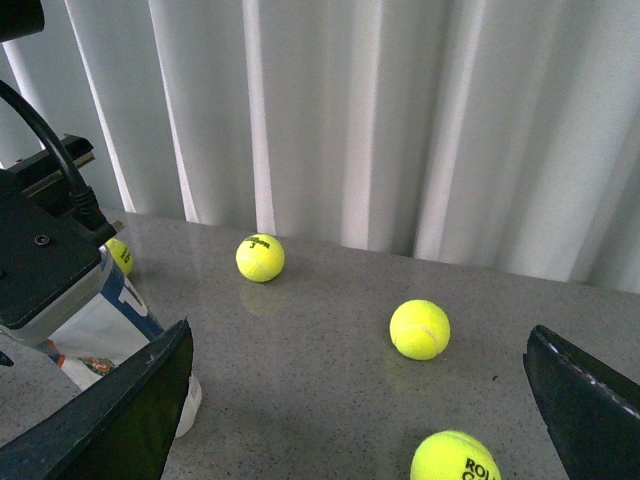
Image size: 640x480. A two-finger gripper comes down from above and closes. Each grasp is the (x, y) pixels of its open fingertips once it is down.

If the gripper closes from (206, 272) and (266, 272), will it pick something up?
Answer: No

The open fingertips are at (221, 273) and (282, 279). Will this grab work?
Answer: No

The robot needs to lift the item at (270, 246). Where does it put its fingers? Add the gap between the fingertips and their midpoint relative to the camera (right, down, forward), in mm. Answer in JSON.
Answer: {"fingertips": [[232, 265], [289, 253]], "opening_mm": 85, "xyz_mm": [-85, 21, 575]}

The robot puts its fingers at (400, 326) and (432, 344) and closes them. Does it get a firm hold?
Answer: No

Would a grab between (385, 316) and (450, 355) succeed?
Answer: Yes

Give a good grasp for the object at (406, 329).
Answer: [[380, 326], [459, 337]]

